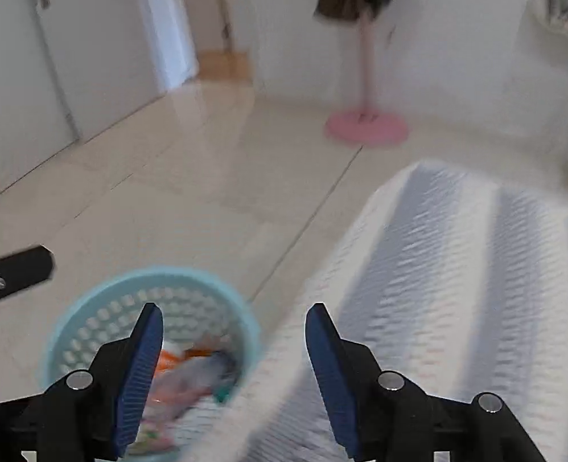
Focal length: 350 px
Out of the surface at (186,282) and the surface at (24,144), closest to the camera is the surface at (186,282).
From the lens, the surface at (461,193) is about 41cm away.
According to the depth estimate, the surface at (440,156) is 127cm from the camera.
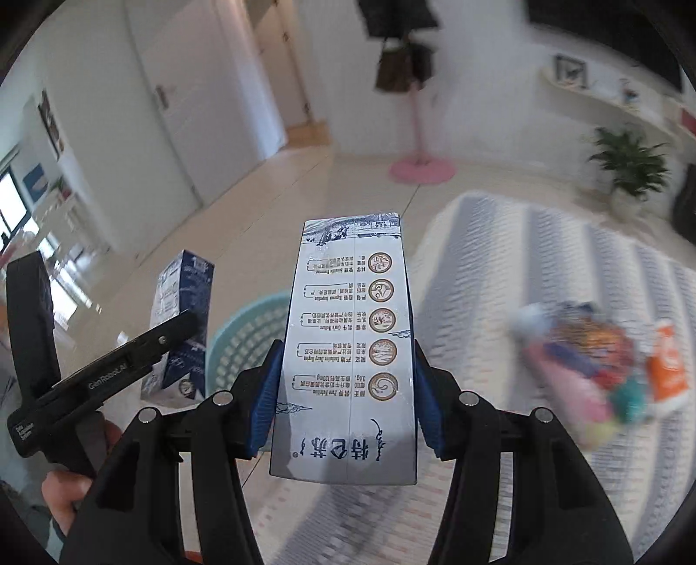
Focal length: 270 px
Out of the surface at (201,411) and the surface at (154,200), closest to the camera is the surface at (201,411).
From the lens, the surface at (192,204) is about 171cm away.
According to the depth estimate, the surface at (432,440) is 7cm from the camera.
